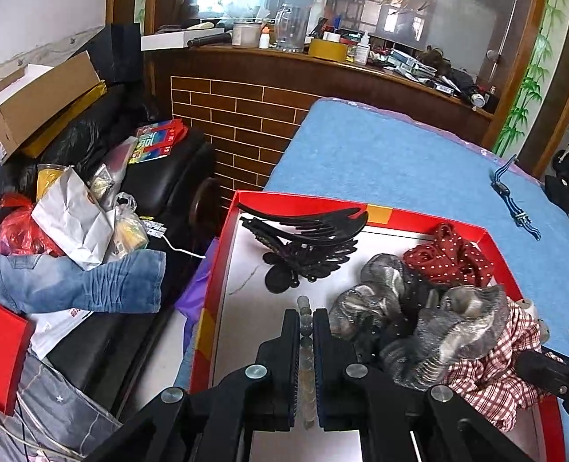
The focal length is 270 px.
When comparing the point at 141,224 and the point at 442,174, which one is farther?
the point at 141,224

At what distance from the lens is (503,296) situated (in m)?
0.102

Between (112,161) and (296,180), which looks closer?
(296,180)

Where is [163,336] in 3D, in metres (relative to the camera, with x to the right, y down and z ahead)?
(-0.338, 0.284, 0.658)

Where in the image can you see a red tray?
(220, 270)

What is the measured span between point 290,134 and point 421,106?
15.93 inches

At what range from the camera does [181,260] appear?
29.18 inches

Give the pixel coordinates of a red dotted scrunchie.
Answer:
(446, 256)

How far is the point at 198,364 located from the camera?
0.122 metres

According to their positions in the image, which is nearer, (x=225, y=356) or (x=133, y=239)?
(x=225, y=356)

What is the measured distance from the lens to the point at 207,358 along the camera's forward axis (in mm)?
133

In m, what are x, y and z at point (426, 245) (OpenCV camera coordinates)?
(0.114, 0.011, 0.199)

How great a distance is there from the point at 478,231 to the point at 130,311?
676mm

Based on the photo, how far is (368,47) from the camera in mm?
614

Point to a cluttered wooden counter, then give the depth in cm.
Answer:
(353, 61), 65.2 cm

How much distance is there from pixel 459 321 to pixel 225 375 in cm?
12.7

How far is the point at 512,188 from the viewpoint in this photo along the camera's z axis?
1.404 ft

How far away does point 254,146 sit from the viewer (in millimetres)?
889

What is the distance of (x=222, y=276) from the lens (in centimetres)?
17.9

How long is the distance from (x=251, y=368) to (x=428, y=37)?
98.4 centimetres
